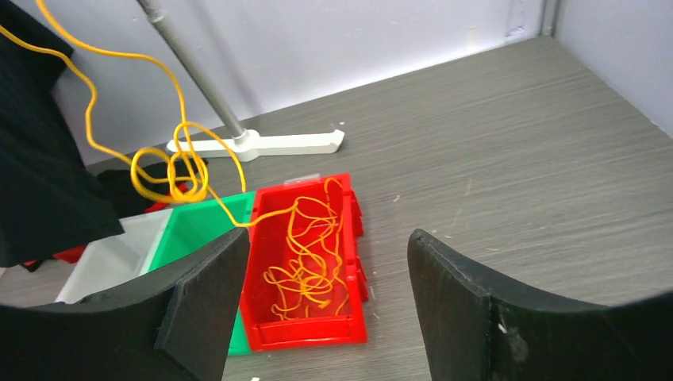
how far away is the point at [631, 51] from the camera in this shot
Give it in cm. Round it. The z-distance from the camera to the point at [631, 51] is 46 centimetres.
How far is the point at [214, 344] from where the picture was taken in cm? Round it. In this image, the depth of the point at [214, 344] is roughly 11 centimetres.
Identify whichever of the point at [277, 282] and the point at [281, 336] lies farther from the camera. Of the point at [277, 282] and the point at [281, 336], the more distant from the viewpoint is the point at [277, 282].
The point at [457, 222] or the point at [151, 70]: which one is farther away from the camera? Of the pair the point at [457, 222] and the point at [151, 70], the one farther out is the point at [151, 70].
